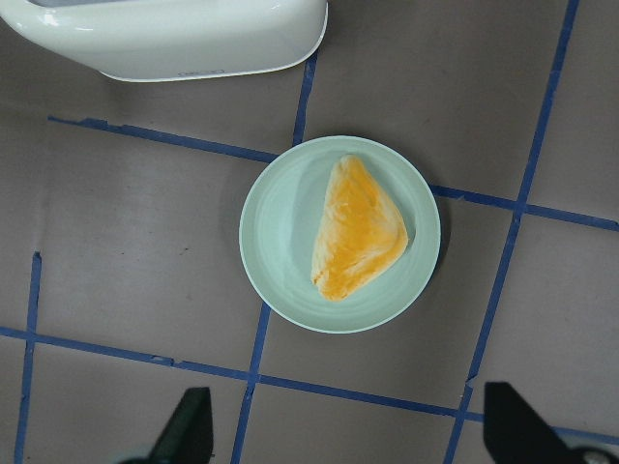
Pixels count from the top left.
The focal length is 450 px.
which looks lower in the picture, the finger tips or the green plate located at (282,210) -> The finger tips
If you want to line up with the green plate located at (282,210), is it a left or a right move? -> Left
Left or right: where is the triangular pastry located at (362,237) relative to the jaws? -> Right
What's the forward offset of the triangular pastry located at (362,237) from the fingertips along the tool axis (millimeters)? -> 262 mm
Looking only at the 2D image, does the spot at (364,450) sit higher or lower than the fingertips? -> Lower
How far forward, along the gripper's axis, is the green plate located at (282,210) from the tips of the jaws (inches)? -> 11.9 in
